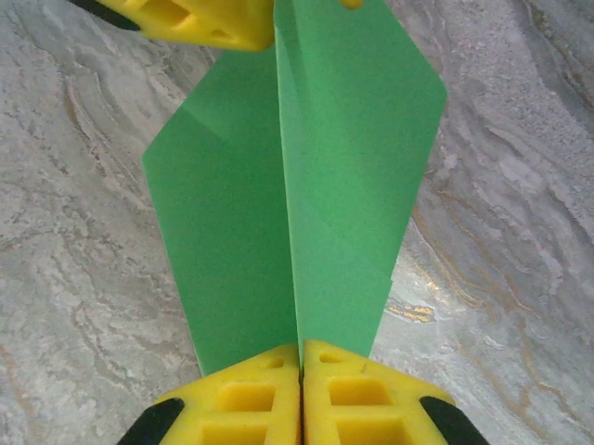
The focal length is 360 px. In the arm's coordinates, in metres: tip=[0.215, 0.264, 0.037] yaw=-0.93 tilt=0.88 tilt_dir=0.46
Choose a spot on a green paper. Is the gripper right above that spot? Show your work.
Green paper: at (349, 92)
Going straight down, the gripper lands at: (286, 364)
Error right in the image ≈ 0.026 m
Error up in the image ≈ 0.108 m
Image right, in the arm's axes = (cos(yaw), sin(yaw)) = (cos(-0.93), sin(-0.93)) = (0.598, -0.802)
Image up, in the arm's axes = (-sin(yaw), cos(yaw)) = (0.802, 0.598)
Move = error right × image right + error up × image up = 0.026 × (0.598, -0.802) + 0.108 × (0.802, 0.598) = (0.102, 0.044) m
Target = tip + move = (0.215, 0.264) + (0.102, 0.044) = (0.317, 0.308) m
Length of the move = √(0.102² + 0.044²) = 0.111 m
Lined up (within 0.02 m)? 0.111 ≥ 0.02, so no
